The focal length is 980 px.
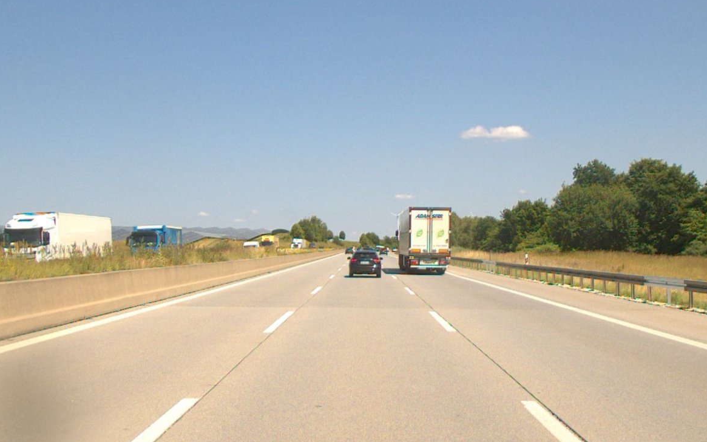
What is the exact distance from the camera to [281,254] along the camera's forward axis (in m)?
77.2

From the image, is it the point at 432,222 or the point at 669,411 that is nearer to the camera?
the point at 669,411

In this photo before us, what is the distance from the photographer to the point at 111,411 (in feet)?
30.9

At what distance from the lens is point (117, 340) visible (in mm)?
16659

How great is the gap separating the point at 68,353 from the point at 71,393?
4.01 meters

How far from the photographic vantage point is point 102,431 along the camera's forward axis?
8.39 metres

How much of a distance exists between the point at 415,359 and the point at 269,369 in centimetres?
233

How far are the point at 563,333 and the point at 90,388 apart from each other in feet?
33.7

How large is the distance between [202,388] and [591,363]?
552cm

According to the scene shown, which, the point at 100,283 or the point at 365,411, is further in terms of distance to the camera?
the point at 100,283

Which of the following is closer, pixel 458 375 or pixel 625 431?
pixel 625 431

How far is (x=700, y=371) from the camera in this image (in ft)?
41.1

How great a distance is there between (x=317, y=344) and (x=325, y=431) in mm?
7771

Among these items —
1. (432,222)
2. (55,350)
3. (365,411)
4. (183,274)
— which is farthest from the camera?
(432,222)

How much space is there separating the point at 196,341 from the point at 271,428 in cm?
825

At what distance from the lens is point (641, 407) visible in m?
9.73

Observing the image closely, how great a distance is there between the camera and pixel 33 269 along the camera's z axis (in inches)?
756

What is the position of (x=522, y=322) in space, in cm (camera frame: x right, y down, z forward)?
(371, 211, 2129)

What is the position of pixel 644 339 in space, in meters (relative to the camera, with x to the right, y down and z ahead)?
(5.19, 2.01, 17.31)

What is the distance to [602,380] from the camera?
461 inches

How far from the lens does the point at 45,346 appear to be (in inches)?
613

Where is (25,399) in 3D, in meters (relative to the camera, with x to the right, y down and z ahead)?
(-3.40, 1.76, 10.24)

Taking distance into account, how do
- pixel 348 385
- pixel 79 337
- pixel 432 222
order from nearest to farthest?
1. pixel 348 385
2. pixel 79 337
3. pixel 432 222
